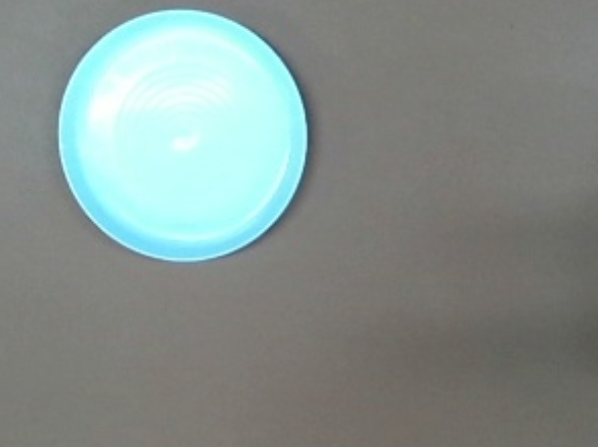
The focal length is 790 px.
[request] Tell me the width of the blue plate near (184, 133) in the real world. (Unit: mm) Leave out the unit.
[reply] 186
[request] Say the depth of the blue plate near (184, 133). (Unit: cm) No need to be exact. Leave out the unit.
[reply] 60
